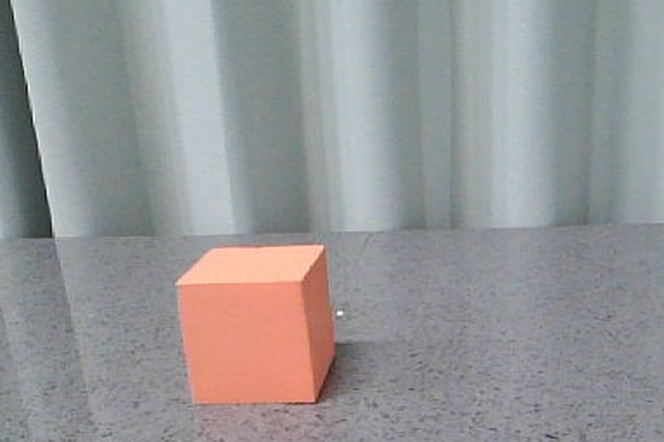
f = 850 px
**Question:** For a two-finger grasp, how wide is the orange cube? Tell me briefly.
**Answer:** Best guess: 7.6 cm.

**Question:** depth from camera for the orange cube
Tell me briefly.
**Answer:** The camera is 39.1 cm from the orange cube.

